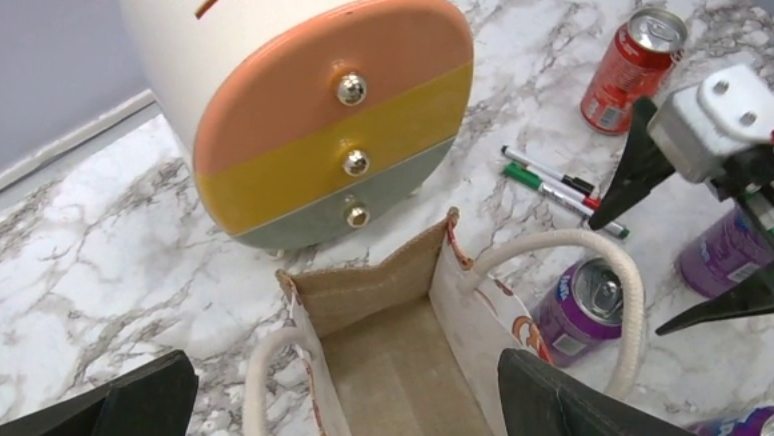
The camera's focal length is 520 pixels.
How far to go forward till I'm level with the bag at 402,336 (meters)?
0.20 meters
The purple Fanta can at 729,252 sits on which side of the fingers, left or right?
right
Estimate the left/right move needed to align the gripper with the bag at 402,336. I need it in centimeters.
4 centimeters to the right
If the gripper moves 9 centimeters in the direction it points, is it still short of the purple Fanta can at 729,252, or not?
yes
